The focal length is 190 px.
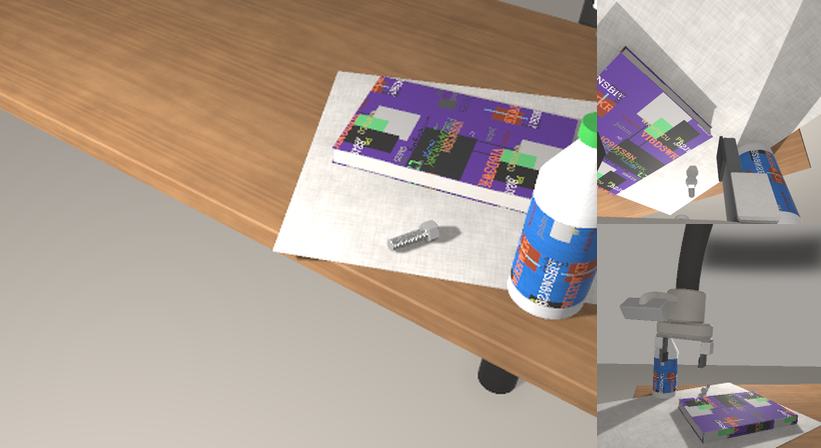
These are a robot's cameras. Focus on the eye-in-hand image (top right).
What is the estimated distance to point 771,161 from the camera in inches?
11.66

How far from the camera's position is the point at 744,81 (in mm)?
253

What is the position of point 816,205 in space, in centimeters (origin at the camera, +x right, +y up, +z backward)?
(118.9, -104.6, -228.2)

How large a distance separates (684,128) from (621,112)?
0.09 meters

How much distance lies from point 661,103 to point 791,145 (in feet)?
0.73

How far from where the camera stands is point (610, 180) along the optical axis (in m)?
0.33

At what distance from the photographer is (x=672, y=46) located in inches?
8.68

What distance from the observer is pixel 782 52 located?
234mm

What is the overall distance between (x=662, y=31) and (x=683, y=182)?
27.9cm

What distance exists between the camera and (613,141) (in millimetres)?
274

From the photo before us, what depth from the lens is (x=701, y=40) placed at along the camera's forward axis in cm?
21.9

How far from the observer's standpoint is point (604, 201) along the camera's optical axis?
40.5cm

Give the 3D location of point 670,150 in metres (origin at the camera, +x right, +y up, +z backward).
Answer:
(-0.059, -0.058, -0.291)

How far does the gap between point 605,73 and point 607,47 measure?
3.0 cm

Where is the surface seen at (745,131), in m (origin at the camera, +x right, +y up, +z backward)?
(0.055, -0.030, -0.305)

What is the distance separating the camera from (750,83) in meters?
0.26
